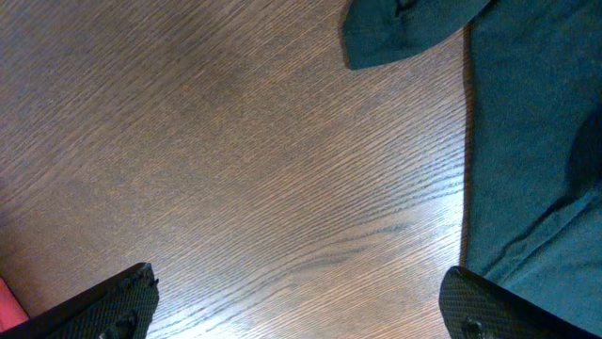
From the wrist camera, does the dark garment located at (533, 250) show up left or right of the gripper?
Answer: right
Forward distance along the tool axis, fingertips to the dark garment located at (533, 250) (mm)? Digits only.
Answer: 101
